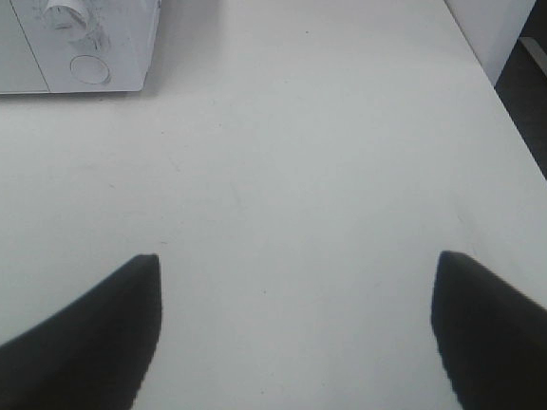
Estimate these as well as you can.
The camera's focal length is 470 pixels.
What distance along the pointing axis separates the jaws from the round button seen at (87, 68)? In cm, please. 38 cm.
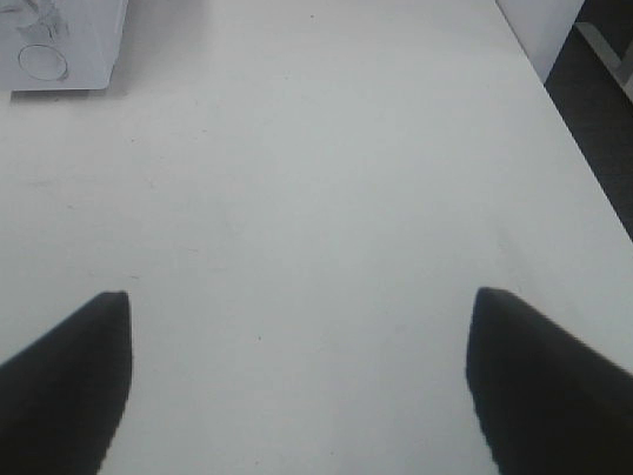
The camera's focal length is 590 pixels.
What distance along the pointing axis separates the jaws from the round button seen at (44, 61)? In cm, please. 38 cm.
